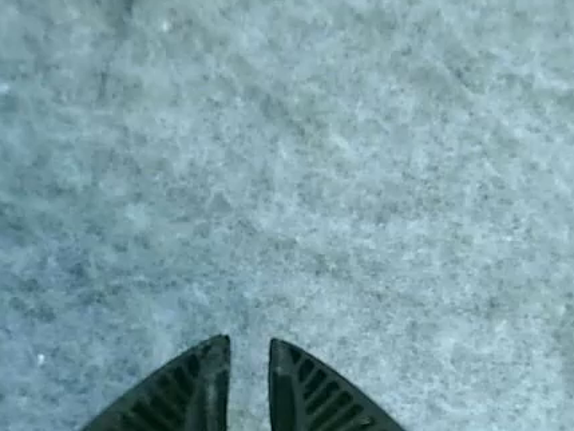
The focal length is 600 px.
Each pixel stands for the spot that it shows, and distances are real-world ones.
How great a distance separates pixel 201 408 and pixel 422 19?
0.100m

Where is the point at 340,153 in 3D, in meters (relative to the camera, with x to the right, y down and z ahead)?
(0.012, -0.014, 0.136)

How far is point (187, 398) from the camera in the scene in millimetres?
101

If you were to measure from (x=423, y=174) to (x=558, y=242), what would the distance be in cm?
3.8

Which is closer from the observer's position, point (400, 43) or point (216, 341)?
point (216, 341)

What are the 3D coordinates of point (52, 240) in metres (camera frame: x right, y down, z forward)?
(-0.047, 0.005, 0.122)

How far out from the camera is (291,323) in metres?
0.130

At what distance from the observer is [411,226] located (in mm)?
138

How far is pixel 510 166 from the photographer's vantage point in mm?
144

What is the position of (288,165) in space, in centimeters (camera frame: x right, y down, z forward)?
(0.0, -1.1, 13.3)

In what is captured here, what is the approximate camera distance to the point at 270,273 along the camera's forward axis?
0.130m

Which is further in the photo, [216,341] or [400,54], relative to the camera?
[400,54]

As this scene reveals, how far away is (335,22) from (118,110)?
0.052 meters

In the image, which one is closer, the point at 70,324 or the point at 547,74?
the point at 70,324

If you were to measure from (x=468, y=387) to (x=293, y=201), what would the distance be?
59 millimetres

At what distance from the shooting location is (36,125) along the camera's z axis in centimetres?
12.4

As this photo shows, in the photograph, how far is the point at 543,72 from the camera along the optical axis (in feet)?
0.486

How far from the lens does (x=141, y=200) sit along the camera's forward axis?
126 millimetres

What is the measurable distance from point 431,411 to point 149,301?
0.067m

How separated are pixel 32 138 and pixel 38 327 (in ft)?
0.125

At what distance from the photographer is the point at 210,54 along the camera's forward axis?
13.2cm
